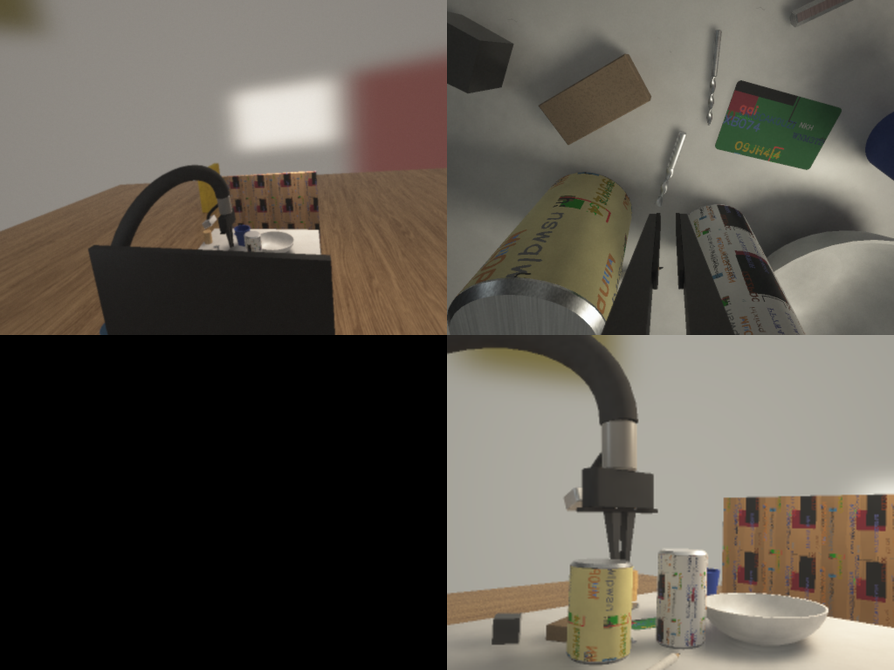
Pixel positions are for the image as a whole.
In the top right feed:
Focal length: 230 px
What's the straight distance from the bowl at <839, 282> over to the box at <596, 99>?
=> 306mm.
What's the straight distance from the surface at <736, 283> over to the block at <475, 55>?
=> 194mm.
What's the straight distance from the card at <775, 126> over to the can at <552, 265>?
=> 174mm.
